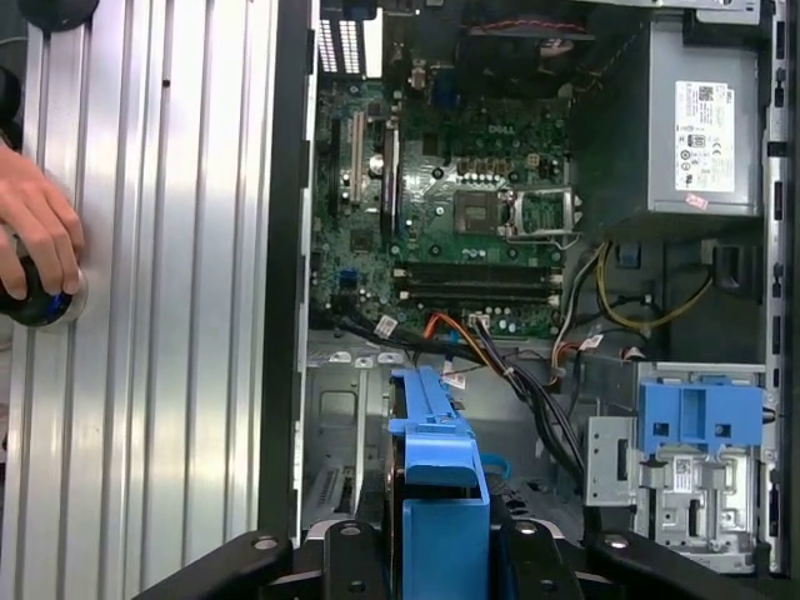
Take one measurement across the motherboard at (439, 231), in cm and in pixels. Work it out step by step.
Physical size ≈ 20.0 cm
Edge pixels: (435, 309), (448, 107)
Size in pixels = √((448 - 435)² + (309 - 107)²) = 202 px
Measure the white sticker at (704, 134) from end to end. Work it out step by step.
Physical size ≈ 7.7 cm
Edge pixels: (704, 83), (704, 190)
Size in pixels = 190 - 83 = 107 px
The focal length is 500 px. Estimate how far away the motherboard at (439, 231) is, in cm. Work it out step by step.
Depth = focal length · physical size / size in pixels = 500 · 20.0 / 202 = 49.5 cm
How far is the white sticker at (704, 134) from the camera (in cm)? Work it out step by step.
Depth = focal length · physical size / size in pixels = 500 · 7.7 / 107 = 36.0 cm
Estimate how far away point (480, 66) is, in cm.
39.7
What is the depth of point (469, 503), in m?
0.12
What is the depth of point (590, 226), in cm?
43.9
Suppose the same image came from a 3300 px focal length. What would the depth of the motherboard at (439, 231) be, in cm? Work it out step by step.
Depth = focal length · physical size / size in pixels = 3300 · 20.0 / 202 = 326.7 cm
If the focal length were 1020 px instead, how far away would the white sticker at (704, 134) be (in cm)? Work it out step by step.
Depth = focal length · physical size / size in pixels = 1020 · 7.7 / 107 = 73.4 cm
